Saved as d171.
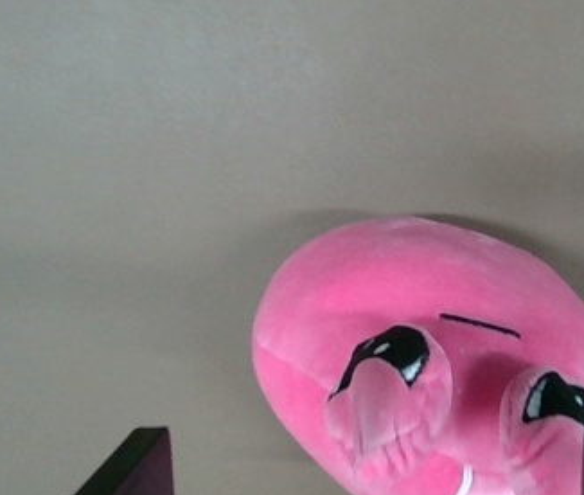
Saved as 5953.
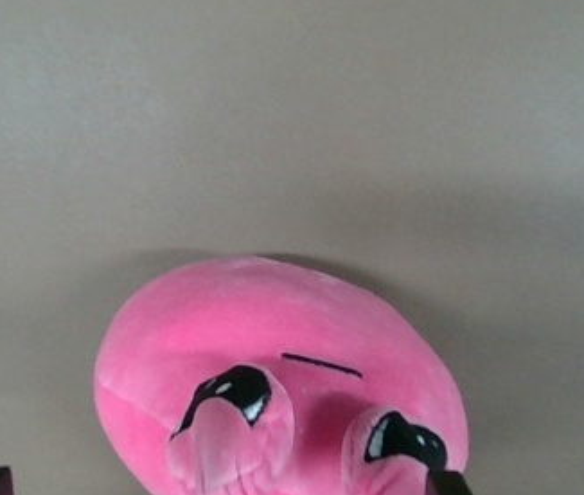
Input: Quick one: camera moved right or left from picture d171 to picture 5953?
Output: right
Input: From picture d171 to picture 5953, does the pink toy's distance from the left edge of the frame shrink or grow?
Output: shrink
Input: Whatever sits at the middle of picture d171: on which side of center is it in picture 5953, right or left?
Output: left
